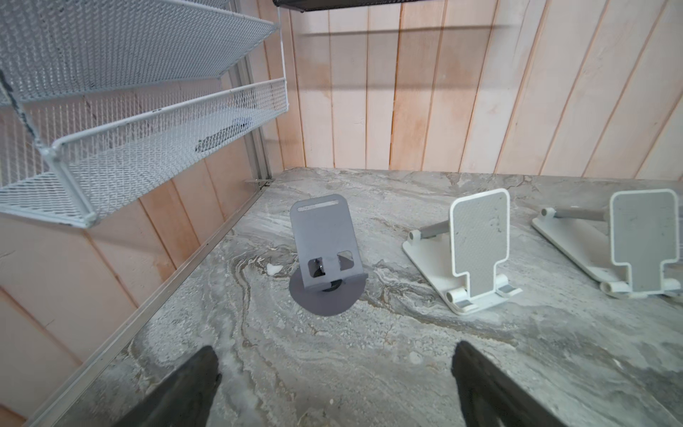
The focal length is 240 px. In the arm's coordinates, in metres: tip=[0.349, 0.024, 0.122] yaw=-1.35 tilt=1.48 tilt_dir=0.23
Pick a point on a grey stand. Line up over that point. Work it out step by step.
Grey stand: pixel (328, 278)
Spot straight below the gripper: below the image
Offset right in the image ≈ -0.007 m
Offset up in the image ≈ 0.111 m
Image right, in the arm's axes = (cos(yaw), sin(yaw)) = (cos(-1.35), sin(-1.35)) = (0.219, -0.976)
Image up, in the arm's axes = (-sin(yaw), cos(yaw)) = (0.976, 0.219)
Move = offset right × image right + offset up × image up = -0.007 × (0.219, -0.976) + 0.111 × (0.976, 0.219) = (0.107, 0.031) m
New position = tip + move = (0.349, 0.024) + (0.107, 0.031) = (0.456, 0.055) m
Length of the move = √(0.107² + 0.031²) = 0.111 m
Lined up before the move (within 0.02 m)? 0.111 ≥ 0.02, so no
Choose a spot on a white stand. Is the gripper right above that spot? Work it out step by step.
White stand: pixel (456, 251)
Spot straight below the gripper: below the image
Offset right in the image ≈ 0.110 m
Offset up in the image ≈ 0.117 m
Image right, in the arm's axes = (cos(yaw), sin(yaw)) = (cos(-1.35), sin(-1.35)) = (0.219, -0.976)
Image up, in the arm's axes = (-sin(yaw), cos(yaw)) = (0.976, 0.219)
Move = offset right × image right + offset up × image up = 0.110 × (0.219, -0.976) + 0.117 × (0.976, 0.219) = (0.138, -0.082) m
New position = tip + move = (0.349, 0.024) + (0.138, -0.082) = (0.487, -0.058) m
Length of the move = √(0.138² + (-0.082)²) = 0.161 m
Lined up (within 0.02 m)? 0.161 ≥ 0.02, so no
